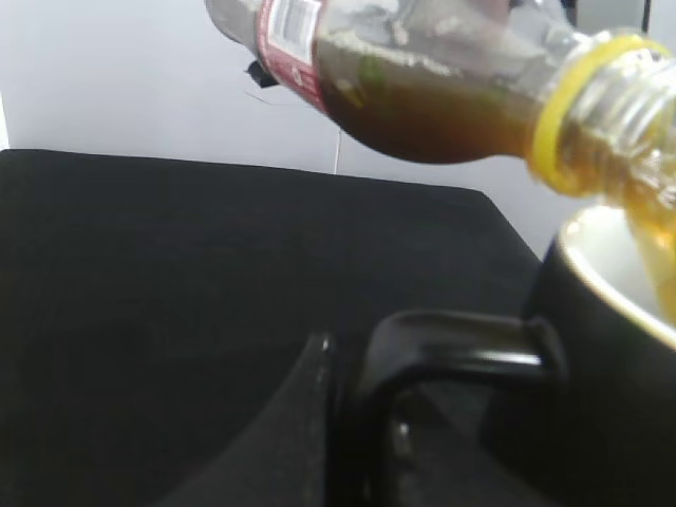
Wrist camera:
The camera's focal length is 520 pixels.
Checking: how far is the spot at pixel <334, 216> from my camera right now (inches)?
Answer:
22.3 inches
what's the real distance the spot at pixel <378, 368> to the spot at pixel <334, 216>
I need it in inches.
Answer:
19.3 inches
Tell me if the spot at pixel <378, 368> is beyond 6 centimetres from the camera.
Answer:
Yes
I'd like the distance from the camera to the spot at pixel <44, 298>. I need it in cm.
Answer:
37.7 centimetres
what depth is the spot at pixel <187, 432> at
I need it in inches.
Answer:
11.3 inches
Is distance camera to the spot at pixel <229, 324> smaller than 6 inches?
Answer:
No
